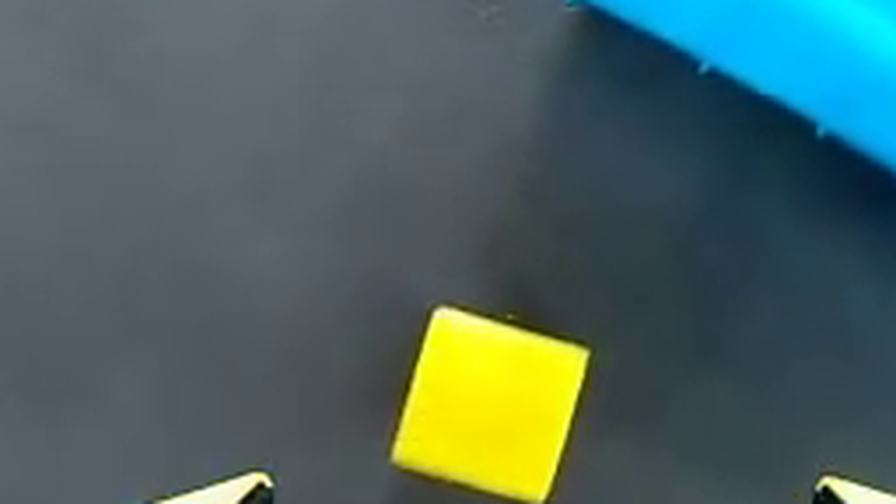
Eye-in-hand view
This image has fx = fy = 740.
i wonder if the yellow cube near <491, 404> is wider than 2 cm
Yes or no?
Yes.
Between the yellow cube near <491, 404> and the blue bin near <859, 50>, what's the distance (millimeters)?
103 mm.
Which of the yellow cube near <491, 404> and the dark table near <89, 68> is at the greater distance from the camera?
The dark table.
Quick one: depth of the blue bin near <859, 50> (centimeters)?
14.0 cm.
